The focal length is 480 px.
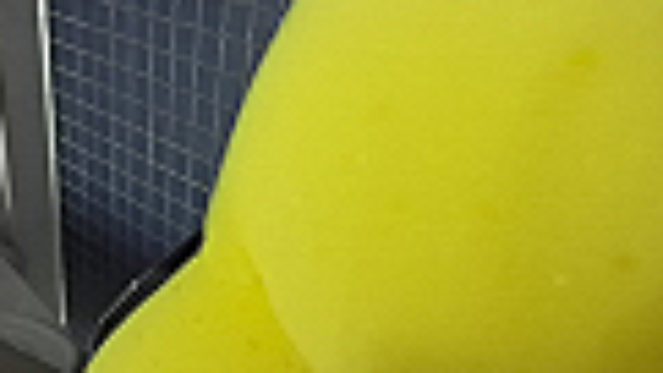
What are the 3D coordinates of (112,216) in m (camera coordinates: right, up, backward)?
(-0.472, -0.065, -1.007)

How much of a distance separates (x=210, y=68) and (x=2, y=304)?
0.659 metres

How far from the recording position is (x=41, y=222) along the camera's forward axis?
111.6cm

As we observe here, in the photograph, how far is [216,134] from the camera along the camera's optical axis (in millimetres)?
768

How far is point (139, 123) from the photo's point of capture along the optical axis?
878 millimetres

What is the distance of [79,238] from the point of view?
1.117 metres

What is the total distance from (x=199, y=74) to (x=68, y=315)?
0.895m

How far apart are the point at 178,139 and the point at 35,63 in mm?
425

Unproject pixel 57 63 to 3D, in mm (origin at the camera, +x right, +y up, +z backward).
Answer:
(-576, 260, -980)

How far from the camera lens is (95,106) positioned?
943 millimetres

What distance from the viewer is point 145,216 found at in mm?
940

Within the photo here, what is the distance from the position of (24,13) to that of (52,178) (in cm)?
37.3

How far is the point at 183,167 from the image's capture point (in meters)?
0.836

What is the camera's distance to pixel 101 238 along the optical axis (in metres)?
1.057

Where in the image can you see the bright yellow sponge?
(506, 178)

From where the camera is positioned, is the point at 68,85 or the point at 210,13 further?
the point at 68,85
